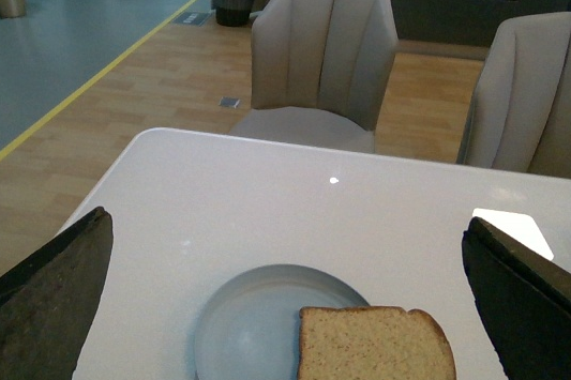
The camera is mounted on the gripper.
Lining the jaws up with the bread requires a translation of 9.9 cm right and 32.1 cm down.
The approach depth from the fingertips to the bread is about 18.2 cm.
